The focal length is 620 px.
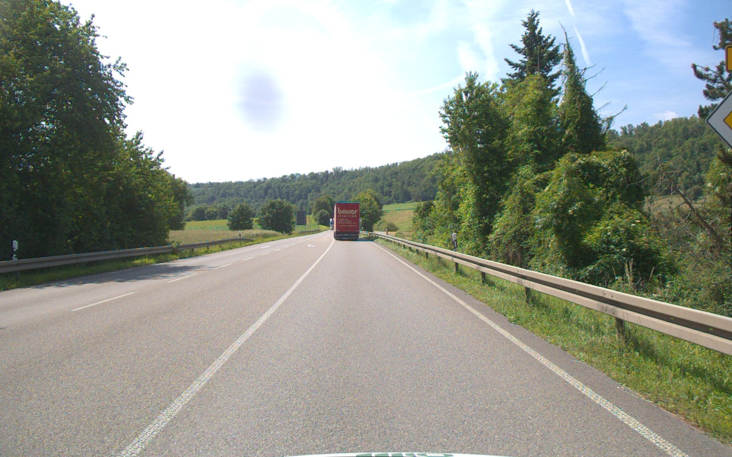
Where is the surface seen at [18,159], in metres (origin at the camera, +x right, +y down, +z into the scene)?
(-12.63, -2.23, 21.95)

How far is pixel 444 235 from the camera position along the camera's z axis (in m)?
47.6

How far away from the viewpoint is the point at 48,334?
348 inches

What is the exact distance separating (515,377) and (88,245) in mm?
25666

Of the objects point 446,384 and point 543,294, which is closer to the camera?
point 446,384

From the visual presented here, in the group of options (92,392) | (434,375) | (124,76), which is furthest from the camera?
(124,76)

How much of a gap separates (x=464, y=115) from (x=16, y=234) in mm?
19997

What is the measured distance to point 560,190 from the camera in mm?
21600

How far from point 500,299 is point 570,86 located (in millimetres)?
19572

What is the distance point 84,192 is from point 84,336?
2184cm

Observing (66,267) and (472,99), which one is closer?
(66,267)

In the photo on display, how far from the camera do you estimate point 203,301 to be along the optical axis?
12.6 metres

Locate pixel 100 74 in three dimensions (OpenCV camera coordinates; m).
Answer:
(-11.76, -6.22, 26.67)

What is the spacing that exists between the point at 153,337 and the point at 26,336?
1.92m

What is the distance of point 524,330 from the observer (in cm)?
927

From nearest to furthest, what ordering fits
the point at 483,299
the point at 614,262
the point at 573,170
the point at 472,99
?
the point at 483,299 → the point at 614,262 → the point at 573,170 → the point at 472,99

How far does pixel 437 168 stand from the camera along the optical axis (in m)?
45.5

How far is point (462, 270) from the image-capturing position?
19655 mm

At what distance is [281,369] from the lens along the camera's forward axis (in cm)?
655

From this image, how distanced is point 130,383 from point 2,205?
66.5ft

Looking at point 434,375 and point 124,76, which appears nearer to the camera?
point 434,375

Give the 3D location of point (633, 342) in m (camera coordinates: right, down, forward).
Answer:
(3.15, 1.35, 7.43)

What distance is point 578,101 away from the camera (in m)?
28.7
